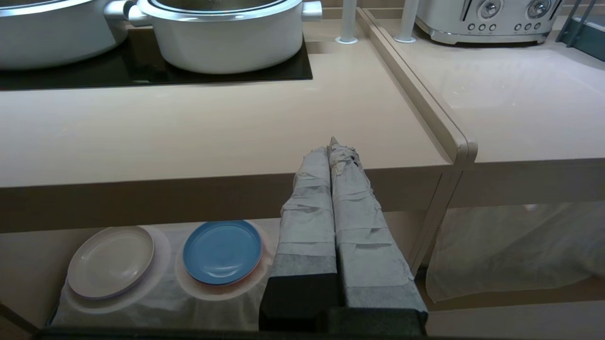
<question>ok so the counter near (188,131) and the cloth near (170,301), which one is further away from the camera in this shot</question>
<answer>the cloth</answer>
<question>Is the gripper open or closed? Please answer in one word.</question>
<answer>Closed</answer>
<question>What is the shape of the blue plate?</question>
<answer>Round</answer>
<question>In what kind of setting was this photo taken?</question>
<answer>A kitchen</answer>
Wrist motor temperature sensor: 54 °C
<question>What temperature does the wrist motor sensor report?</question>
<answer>The wrist motor sensor reports a temperature of 54 °C.</answer>
